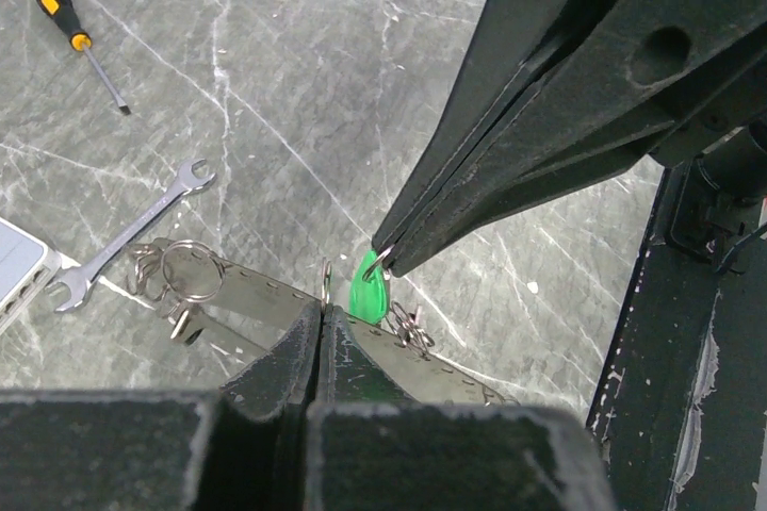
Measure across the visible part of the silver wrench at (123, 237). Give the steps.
True size ≈ 15.5 cm
Endpoints: (69, 289), (205, 162)
Size in pixels = √((205 - 69)² + (289 - 162)²) = 186 px
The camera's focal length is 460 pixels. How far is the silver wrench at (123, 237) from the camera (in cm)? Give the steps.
Depth = focal length · true size / size in pixels = 460 · 15.5 / 186 = 38.3 cm
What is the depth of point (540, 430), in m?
0.033
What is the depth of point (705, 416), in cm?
34.3
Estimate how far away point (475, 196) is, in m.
0.109
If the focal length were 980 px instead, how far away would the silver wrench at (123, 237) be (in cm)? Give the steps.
Depth = focal length · true size / size in pixels = 980 · 15.5 / 186 = 81.7 cm
